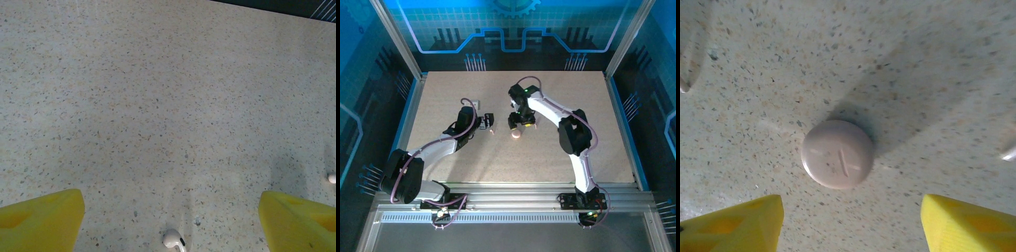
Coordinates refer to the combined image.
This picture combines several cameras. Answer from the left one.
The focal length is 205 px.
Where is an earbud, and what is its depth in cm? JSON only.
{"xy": [173, 239], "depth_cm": 18.5}
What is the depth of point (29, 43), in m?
0.27
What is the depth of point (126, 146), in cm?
23.1
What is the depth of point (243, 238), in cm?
21.2
